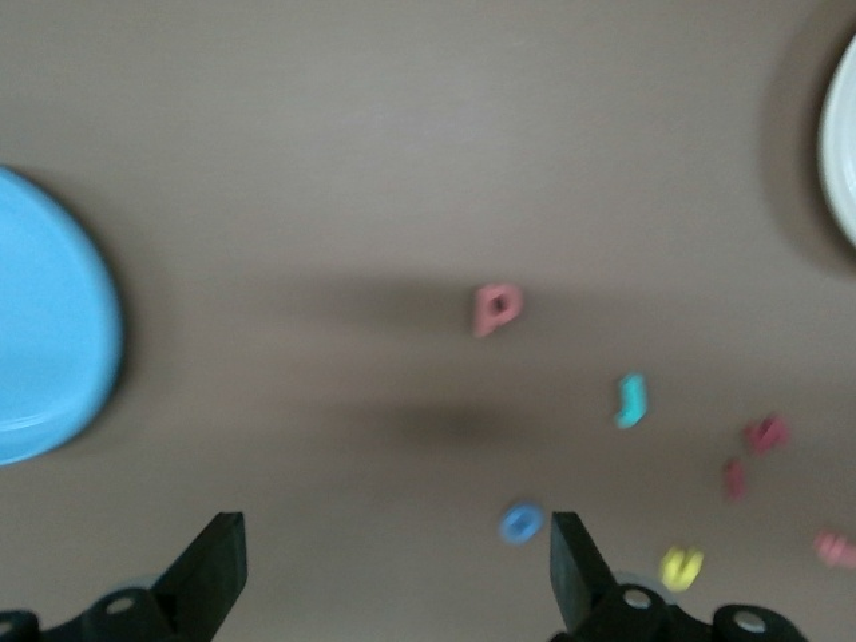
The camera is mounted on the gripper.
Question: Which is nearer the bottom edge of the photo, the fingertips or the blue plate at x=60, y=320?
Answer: the fingertips

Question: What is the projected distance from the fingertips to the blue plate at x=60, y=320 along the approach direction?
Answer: 17.2 centimetres

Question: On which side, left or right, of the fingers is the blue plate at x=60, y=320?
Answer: left

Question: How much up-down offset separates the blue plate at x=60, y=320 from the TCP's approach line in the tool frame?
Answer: up 5.2 centimetres

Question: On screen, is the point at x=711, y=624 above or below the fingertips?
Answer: below

